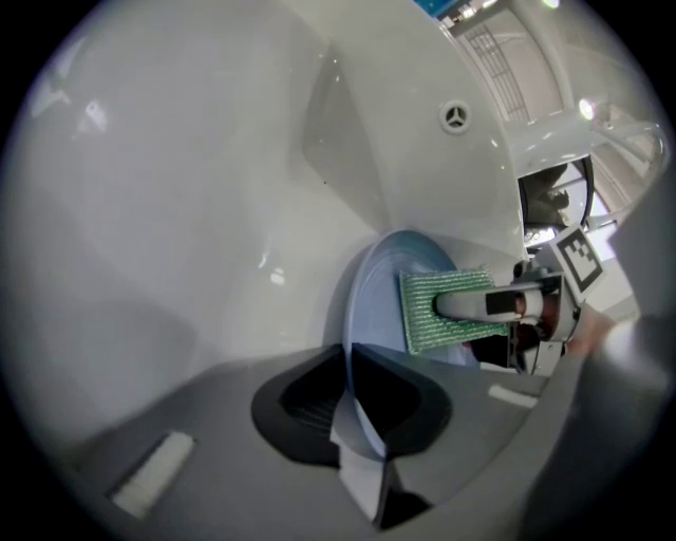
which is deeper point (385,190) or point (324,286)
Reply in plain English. Probably point (385,190).
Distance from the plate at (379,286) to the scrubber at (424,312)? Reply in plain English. I'd say 0.06m.
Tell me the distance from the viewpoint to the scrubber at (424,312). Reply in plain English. About 0.15m.
